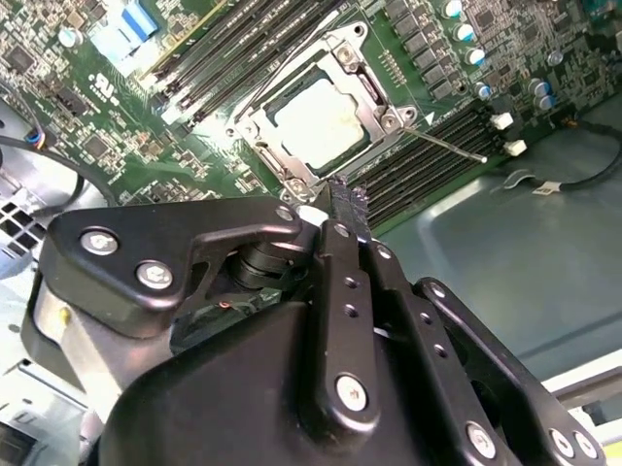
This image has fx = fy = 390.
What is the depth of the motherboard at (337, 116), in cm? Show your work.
Real size ≈ 31.9 cm
Endpoints: (37, 116), (563, 116)
Size in the image = 563 - 37 = 526 px
Depth = focal length * real size / size in the image = 390 * 31.9 / 526 = 23.7 cm
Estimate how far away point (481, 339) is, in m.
0.102
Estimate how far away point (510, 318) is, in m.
0.168
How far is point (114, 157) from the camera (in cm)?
24.5
